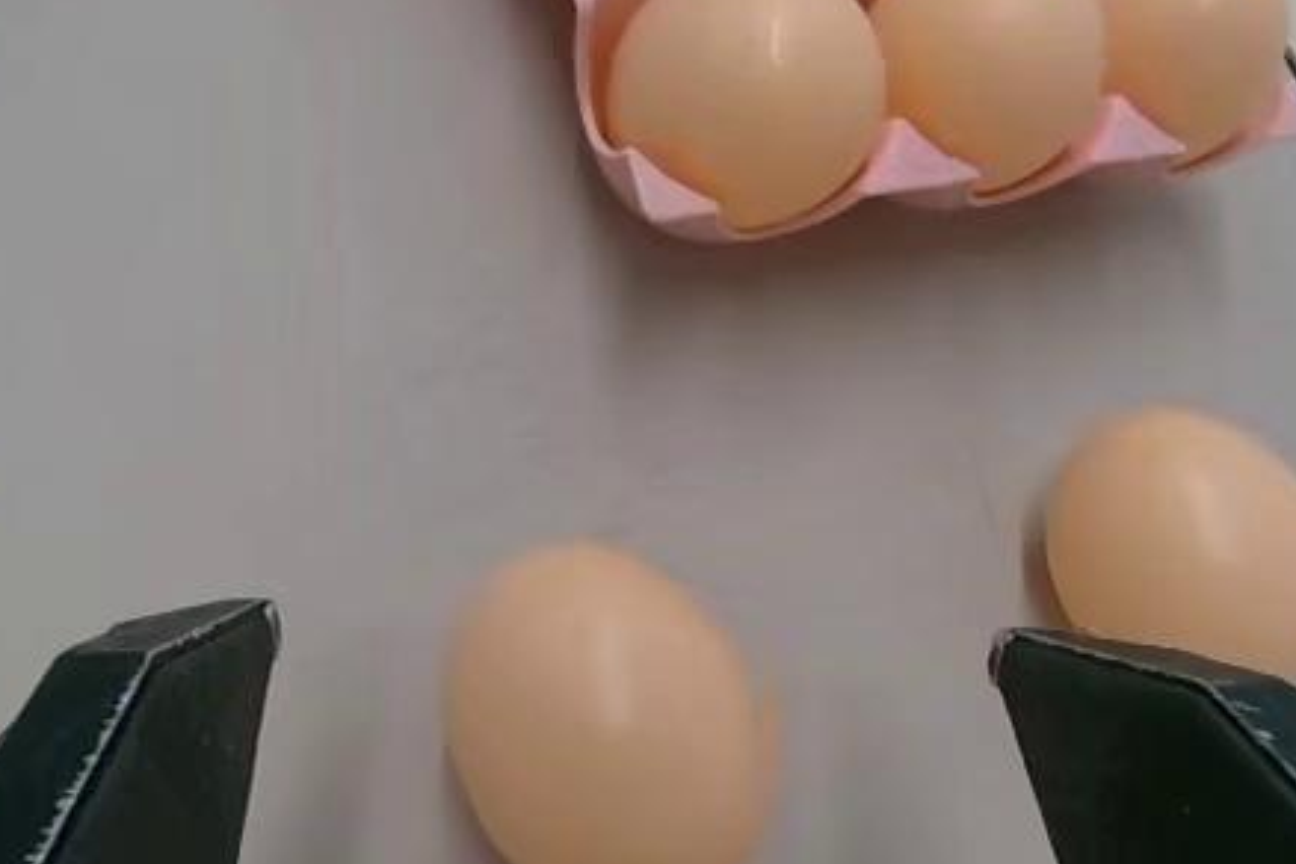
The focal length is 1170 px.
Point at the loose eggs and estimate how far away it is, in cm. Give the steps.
Position in the image: (611, 729)
Edges: (482, 832), (727, 636)
Span in the image = √((727 - 482)² + (832 - 636)²) = 314 px
Real span ≈ 3.6 cm
Distance from the camera = focal length × real span / span in the image = 1170 × 3.6 / 314 = 13.4 cm
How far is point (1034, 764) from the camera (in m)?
0.098
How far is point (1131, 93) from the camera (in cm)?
19.6
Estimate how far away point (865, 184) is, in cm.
17.4
